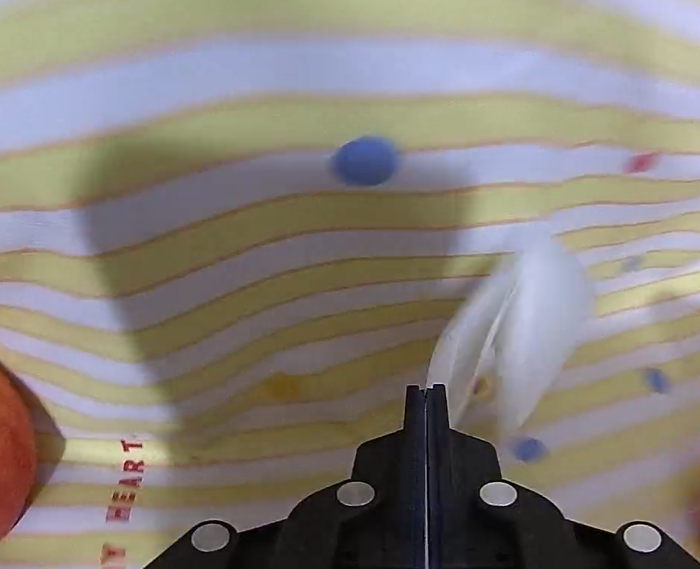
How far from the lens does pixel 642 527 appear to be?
5.8cm

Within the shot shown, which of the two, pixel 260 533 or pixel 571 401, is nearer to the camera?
pixel 260 533

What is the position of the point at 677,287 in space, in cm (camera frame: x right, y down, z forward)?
(17.7, 0.1, 20.8)

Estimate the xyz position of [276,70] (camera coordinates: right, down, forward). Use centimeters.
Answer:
(-1.4, -3.8, 7.6)

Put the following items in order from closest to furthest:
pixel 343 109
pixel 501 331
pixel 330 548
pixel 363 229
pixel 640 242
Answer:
pixel 330 548
pixel 343 109
pixel 363 229
pixel 501 331
pixel 640 242

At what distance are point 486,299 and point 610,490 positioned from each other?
0.293ft

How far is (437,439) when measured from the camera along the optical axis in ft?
0.309

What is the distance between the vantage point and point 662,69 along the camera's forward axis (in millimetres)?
97

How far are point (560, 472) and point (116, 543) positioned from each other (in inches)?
6.33

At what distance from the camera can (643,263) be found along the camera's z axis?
18.6cm

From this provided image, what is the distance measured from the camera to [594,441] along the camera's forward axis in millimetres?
156

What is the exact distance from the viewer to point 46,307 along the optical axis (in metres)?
0.105

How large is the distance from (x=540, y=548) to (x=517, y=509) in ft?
0.035

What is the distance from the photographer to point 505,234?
0.427ft

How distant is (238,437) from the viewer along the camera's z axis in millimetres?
168

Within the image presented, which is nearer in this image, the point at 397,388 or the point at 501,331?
the point at 501,331

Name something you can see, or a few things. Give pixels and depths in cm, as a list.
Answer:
- white crumpled tissue (517, 331): 14.3 cm
- yellow striped cloth (344, 23): 7.3 cm

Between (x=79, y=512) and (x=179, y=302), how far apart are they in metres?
0.100
